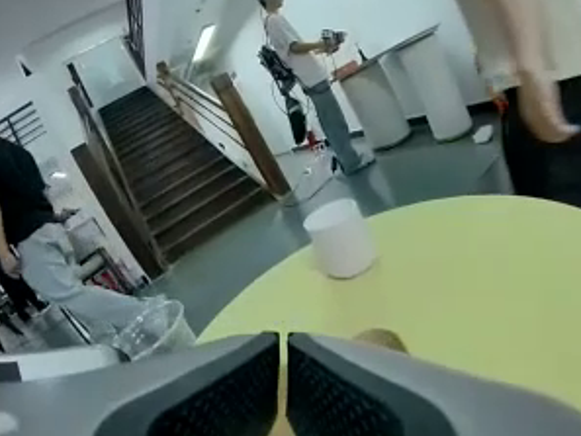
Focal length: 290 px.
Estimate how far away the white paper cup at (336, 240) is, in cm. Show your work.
True size ≈ 8.1 cm
Opposite edges: (314, 249), (369, 229)
Apparent size = √((369 − 314)² + (249 − 229)²) = 59 px
Depth = focal length × true size / apparent size = 290 × 8.1 / 59 = 39.8 cm
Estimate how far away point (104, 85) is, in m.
6.150
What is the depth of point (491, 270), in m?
0.277
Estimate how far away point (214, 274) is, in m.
1.849
